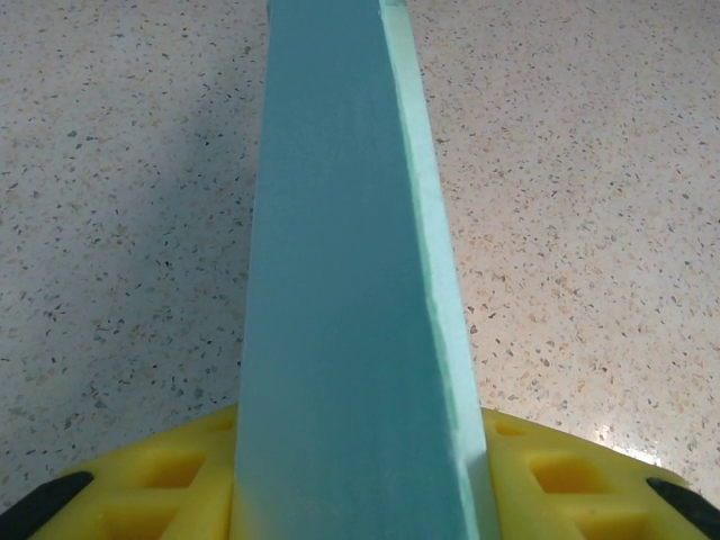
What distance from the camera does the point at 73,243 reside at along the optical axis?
0.634 feet

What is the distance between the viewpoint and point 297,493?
0.197ft

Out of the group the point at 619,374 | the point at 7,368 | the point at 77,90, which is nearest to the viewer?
the point at 7,368

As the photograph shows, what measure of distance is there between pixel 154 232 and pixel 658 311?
0.24 meters

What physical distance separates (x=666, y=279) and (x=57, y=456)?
27.9 centimetres

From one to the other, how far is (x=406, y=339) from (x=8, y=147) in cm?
23.9

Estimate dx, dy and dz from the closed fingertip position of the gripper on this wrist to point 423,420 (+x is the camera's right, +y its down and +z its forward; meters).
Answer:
(0.008, -0.012, -0.030)

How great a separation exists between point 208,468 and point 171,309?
0.435 feet

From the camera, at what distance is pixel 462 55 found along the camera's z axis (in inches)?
11.13

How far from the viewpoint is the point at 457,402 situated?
67 millimetres

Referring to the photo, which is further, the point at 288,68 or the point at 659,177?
the point at 659,177

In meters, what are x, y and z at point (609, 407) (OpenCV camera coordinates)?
(0.107, 0.060, 0.187)

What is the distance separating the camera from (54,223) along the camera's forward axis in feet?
0.64

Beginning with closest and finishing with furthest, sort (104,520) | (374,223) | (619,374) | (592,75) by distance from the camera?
(104,520)
(374,223)
(619,374)
(592,75)

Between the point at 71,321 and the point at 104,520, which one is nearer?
the point at 104,520

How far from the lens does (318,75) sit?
0.319ft

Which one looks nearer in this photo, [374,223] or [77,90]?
[374,223]

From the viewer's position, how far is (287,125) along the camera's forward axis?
0.297ft

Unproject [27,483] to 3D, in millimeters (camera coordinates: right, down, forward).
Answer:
(-116, 74, 151)

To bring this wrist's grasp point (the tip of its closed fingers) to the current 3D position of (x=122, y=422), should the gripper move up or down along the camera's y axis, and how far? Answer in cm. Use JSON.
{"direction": "down", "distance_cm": 2.3}

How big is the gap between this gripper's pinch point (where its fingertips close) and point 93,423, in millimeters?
124

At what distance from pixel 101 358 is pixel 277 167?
5.30 inches

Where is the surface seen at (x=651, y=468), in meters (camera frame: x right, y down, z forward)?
(0.044, 0.030, 0.065)

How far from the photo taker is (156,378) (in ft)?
0.56

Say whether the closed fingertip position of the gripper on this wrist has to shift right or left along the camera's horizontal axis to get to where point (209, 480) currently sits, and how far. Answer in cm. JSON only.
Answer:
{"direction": "left", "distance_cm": 2.3}

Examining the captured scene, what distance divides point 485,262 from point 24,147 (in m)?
0.23

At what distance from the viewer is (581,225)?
9.05 inches
